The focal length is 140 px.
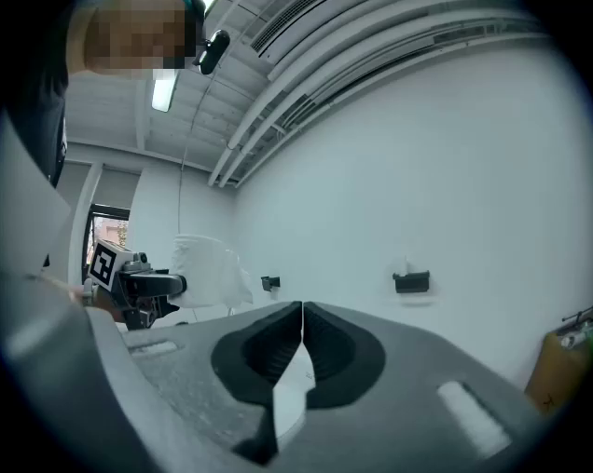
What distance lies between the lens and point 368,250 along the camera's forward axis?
783 mm

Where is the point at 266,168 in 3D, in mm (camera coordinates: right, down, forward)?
(-409, -922, 1760)

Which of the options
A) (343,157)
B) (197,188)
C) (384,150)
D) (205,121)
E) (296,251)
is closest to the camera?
(384,150)

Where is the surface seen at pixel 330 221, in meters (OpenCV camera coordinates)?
(0.246, -0.111, 0.999)

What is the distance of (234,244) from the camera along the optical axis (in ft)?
7.164

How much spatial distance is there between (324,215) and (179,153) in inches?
101.03

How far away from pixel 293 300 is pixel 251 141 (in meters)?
1.751

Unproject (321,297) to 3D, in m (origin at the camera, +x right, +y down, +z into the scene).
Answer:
(0.181, 0.451, 0.984)

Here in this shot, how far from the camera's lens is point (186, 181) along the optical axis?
1918 mm

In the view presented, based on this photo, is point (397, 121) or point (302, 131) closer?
point (397, 121)

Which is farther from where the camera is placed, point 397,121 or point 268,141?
point 268,141

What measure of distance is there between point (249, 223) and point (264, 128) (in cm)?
119.4

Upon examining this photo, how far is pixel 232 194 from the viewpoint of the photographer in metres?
2.441

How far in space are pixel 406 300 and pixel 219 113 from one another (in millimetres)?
2622

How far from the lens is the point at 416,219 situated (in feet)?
1.985

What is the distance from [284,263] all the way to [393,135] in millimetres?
1323

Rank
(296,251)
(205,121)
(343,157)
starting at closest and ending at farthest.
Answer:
(343,157) < (296,251) < (205,121)

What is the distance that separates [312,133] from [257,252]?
1447 mm

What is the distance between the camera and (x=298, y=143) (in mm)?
1352

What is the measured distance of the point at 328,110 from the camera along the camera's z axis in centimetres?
110.3

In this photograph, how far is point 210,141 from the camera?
1.687 metres

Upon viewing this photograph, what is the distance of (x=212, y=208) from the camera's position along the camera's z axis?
6.997 feet

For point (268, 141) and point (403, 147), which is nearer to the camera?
point (403, 147)
